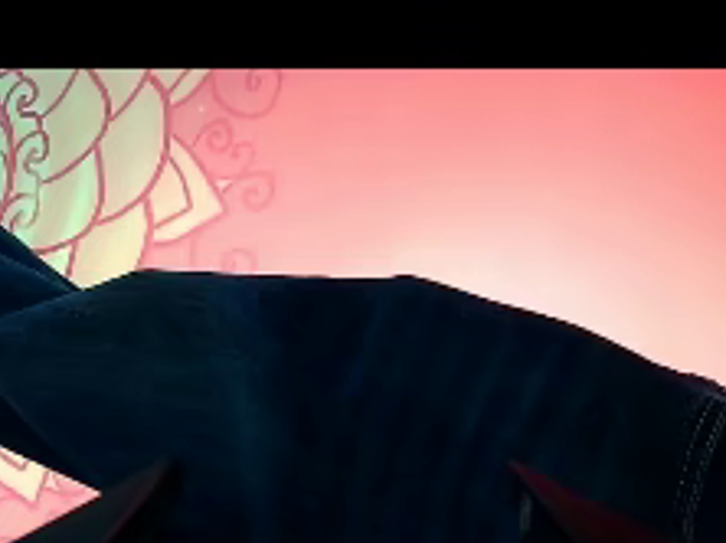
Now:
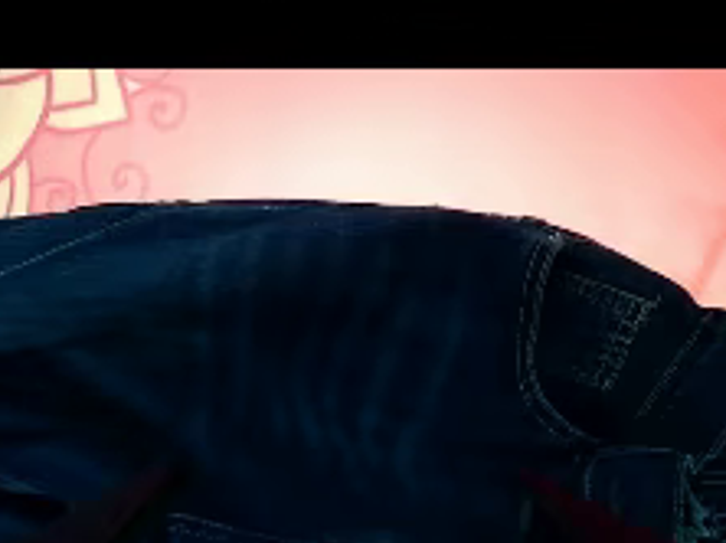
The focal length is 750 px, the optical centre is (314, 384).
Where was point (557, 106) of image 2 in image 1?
[610, 250]
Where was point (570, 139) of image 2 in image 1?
[627, 280]
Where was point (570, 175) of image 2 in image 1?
[632, 315]
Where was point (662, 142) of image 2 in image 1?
[725, 277]
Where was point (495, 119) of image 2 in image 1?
[548, 267]
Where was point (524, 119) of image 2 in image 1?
[578, 265]
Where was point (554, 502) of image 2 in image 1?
on the gripper
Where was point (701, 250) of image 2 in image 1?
out of view
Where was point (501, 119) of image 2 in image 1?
[554, 267]
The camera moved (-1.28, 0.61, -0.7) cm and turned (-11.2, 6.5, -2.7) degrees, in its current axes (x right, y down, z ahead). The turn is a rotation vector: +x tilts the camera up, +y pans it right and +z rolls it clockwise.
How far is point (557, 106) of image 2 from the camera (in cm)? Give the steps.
Same point in image 1: (610, 250)
Lens distortion: small
Corrected for the turn = (610, 250) rotated by (11.2, -6.5, 2.7) degrees = (538, 112)
Shift in x = 538 - 557 = -19 px
Pixels from centre = 538 - 314 = 224 px
Depth = (focal length * move right - pixels from centre * move ahead) / shift = (750 * (-1.28) - 224 * (-0.7)) / (-19) = (-960 - (-156.8)) / (-19) = -803.2 / (-19) = 42.3 cm
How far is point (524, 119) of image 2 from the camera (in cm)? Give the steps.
Same point in image 1: (578, 265)
Lens distortion: small
Corrected for the turn = (578, 265) rotated by (11.2, -6.5, 2.7) degrees = (505, 126)
Shift in x = 505 - 524 = -19 px
Pixels from centre = 505 - 314 = 191 px
Depth = (focal length * move right - pixels from centre * move ahead) / shift = (750 * (-1.28) - 191 * (-0.7)) / (-19) = (-960 - (-133.7)) / (-19) = -826.3 / (-19) = 43.5 cm
